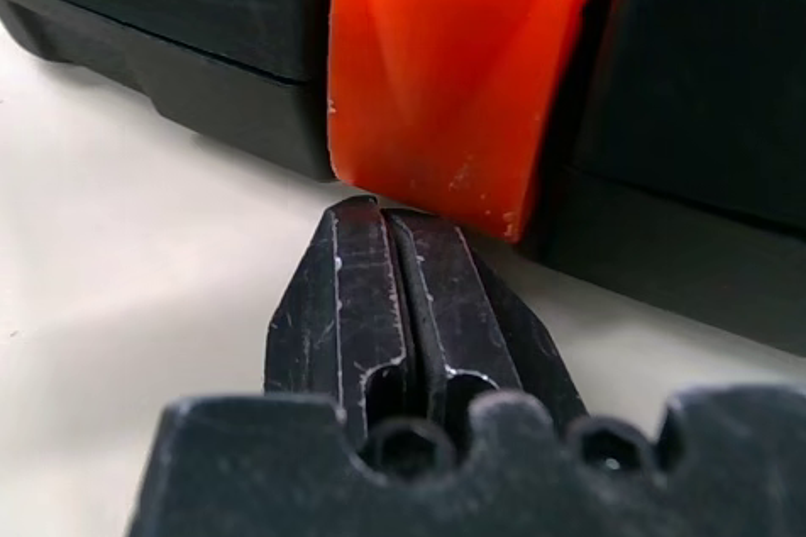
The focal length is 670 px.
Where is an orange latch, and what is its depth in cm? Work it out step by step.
Position in the image: (452, 90)
Edges: (328, 37), (554, 98)
Size in pixels = √((554 - 328)² + (98 - 37)²) = 234 px
Physical size ≈ 2.7 cm
Distance from the camera = focal length · physical size / size in pixels = 670 · 2.7 / 234 = 7.7 cm
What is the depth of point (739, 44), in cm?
6.1
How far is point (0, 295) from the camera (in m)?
0.109
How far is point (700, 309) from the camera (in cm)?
8.8
